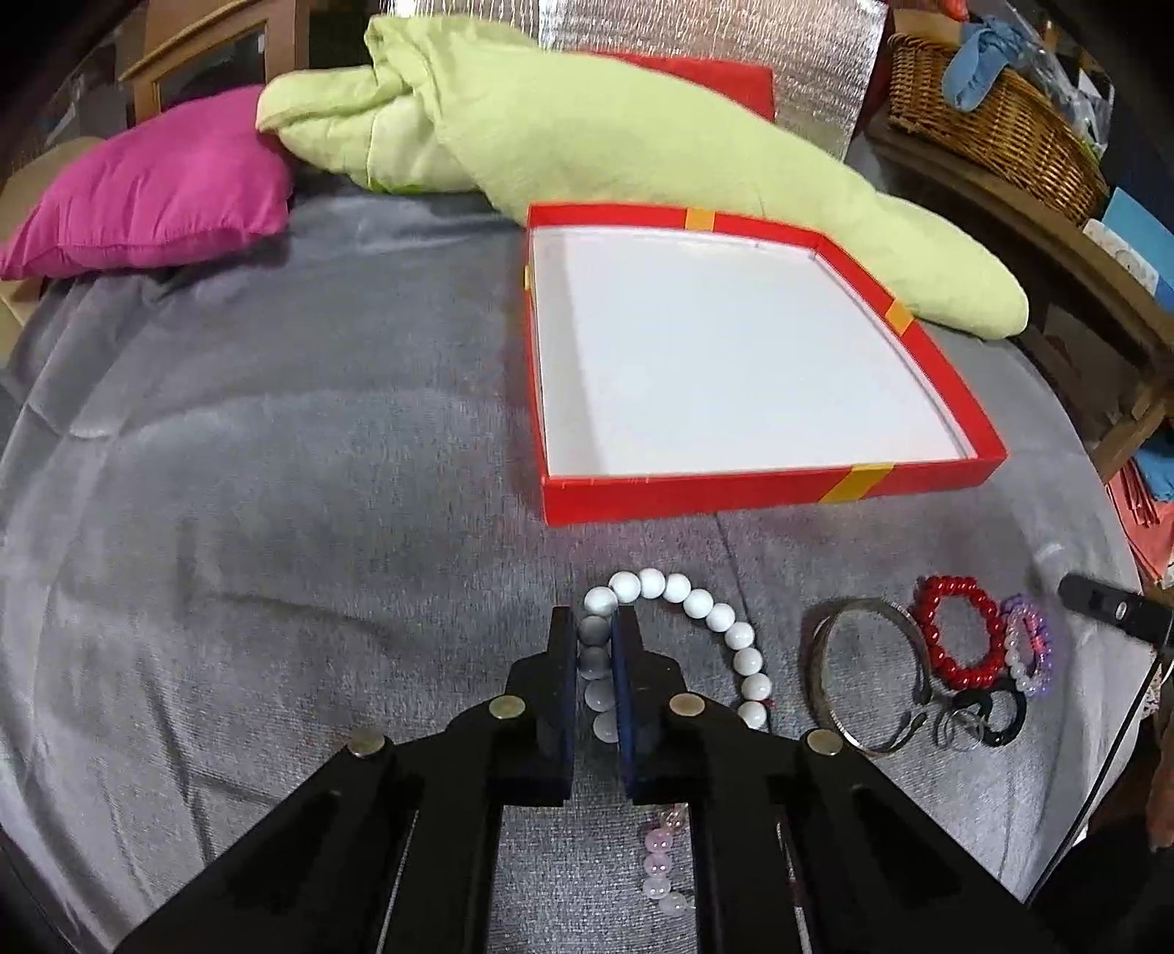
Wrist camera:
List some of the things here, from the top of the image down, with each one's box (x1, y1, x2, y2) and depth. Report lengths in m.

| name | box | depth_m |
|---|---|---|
| red white box lid | [525, 204, 1006, 524] | 0.226 |
| silver metal bangle | [806, 598, 933, 757] | 0.128 |

